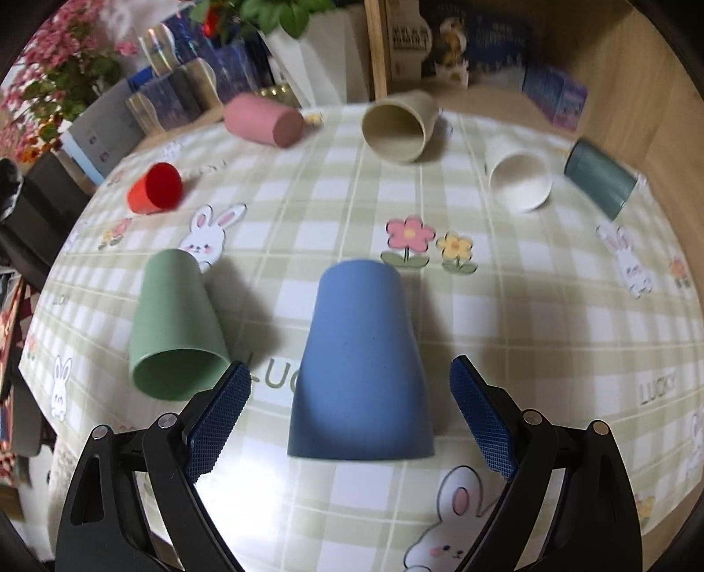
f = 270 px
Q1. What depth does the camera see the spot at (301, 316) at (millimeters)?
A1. About 198 millimeters

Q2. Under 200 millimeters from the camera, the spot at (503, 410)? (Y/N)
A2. Y

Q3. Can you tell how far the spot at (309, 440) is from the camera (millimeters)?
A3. About 95 millimeters

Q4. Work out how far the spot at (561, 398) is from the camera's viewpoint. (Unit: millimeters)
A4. About 140 millimeters

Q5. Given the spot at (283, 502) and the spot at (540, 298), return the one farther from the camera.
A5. The spot at (540, 298)

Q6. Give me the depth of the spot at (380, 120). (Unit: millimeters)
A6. About 258 millimeters

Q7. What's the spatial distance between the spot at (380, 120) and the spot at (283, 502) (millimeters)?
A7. About 360 millimeters

